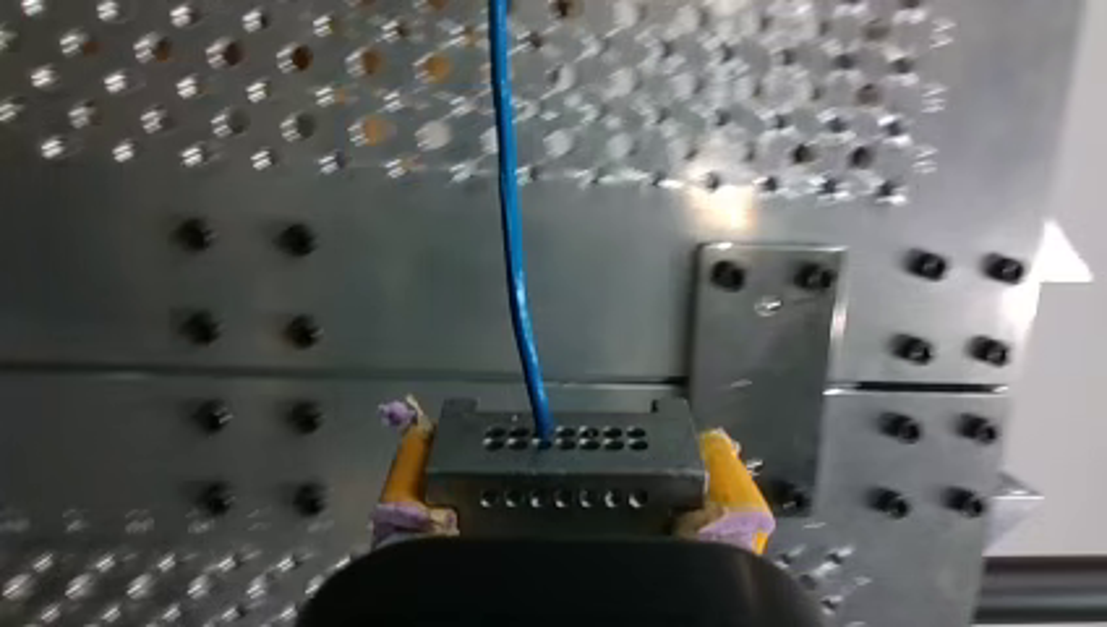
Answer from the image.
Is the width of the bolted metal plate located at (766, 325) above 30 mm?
yes

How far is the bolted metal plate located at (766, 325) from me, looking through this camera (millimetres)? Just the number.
268

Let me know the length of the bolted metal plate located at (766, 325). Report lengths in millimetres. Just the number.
84

